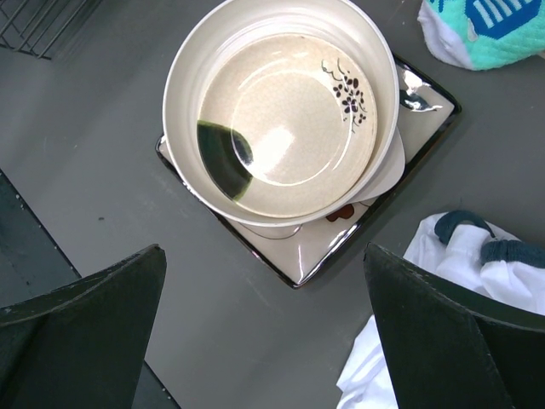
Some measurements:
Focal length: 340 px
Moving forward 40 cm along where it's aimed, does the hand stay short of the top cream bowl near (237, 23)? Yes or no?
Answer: no
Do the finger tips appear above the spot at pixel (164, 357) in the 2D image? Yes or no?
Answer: yes
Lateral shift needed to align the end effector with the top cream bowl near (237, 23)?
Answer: left: 26 mm
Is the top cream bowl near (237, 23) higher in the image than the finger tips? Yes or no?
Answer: yes
